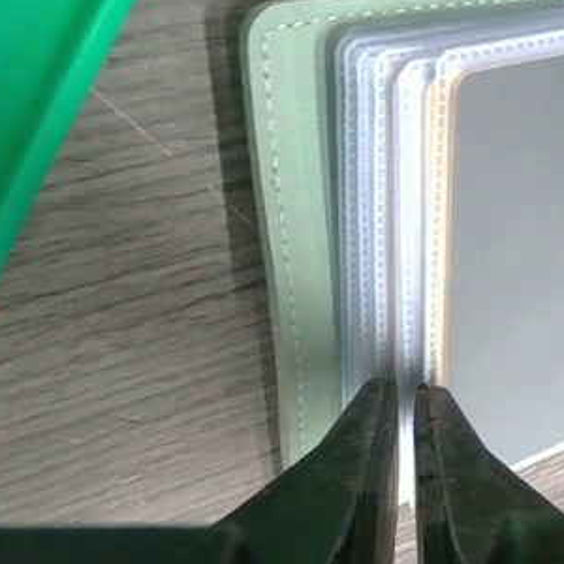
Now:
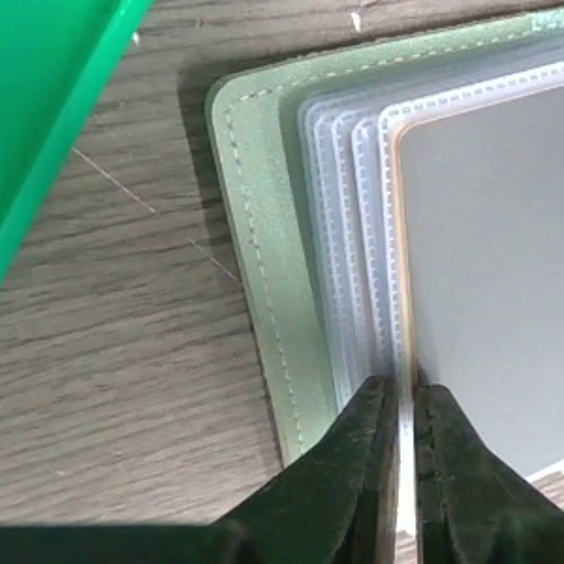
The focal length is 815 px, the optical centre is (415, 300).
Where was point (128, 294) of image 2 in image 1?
[144, 244]
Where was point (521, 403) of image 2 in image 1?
[544, 354]
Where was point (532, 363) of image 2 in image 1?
[555, 312]
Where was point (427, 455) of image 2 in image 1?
on the gripper
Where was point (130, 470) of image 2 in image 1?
[147, 437]
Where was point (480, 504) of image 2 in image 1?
on the gripper
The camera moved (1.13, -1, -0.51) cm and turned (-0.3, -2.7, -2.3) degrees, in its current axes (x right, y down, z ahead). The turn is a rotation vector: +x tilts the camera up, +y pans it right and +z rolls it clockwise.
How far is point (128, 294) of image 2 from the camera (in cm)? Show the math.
In image 1: (144, 244)
Lens distortion: small
Without the rotation = (144, 244) rotated by (0.3, 2.7, 2.3) degrees = (188, 231)
Shift in y = 231 − 294 = -63 px
Pixels from centre = 231 − 300 = -69 px
Depth = (focal length × move down − pixels from centre × move ahead) / shift = (815 × (-1) − (-69) × (-0.51)) / (-63) = (-815 − 35.19) / (-63) = -850.19 / (-63) = 13.5 cm
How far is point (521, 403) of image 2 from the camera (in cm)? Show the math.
In image 1: (544, 354)
Lens distortion: small
Without the rotation = (544, 354) rotated by (0.3, 2.7, 2.3) degrees = (581, 356)
Shift in x = 581 − 521 = 60 px
Pixels from centre = 581 − 415 = 166 px
Depth = (focal length × move right − pixels from centre × move ahead) / shift = (815 × 1.13 − 166 × (-0.51)) / 60 = (920.95 − (-84.66)) / 60 = 1005.61 / 60 = 16.8 cm
